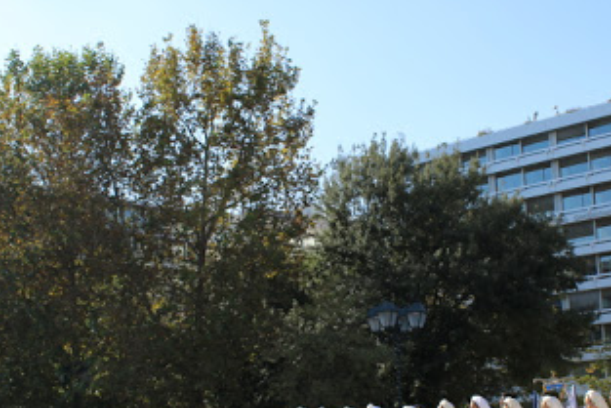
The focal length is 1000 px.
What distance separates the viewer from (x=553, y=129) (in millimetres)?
72722

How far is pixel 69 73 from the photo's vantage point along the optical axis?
115 ft

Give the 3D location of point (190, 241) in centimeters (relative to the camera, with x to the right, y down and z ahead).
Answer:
(-330, 108, 2891)

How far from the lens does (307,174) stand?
98.4 feet

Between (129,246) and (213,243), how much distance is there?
2.46 meters

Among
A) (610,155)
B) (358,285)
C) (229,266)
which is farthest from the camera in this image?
(610,155)

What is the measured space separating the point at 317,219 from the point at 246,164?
6.12 metres

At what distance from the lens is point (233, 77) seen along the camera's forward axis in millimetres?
29954

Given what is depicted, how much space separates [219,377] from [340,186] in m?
10.1

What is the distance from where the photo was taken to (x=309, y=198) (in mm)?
30234

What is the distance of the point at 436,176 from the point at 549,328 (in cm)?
666

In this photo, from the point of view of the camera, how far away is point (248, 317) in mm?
27997

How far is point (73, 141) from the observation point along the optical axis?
29135 millimetres

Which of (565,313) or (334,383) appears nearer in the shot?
(334,383)

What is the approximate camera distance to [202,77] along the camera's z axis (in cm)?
2987

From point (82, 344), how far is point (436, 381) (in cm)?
1174

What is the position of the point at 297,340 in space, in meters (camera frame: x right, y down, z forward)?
(-0.22, 3.80, 27.66)

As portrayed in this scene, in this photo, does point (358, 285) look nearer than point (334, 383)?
No

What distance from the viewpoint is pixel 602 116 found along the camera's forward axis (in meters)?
70.0

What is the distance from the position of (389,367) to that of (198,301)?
22.7 feet

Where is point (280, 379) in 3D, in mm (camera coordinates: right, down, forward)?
(-724, 5012, 28302)

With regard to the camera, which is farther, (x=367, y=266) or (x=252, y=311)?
(x=367, y=266)

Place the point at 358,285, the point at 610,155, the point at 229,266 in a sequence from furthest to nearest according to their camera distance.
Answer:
the point at 610,155
the point at 358,285
the point at 229,266
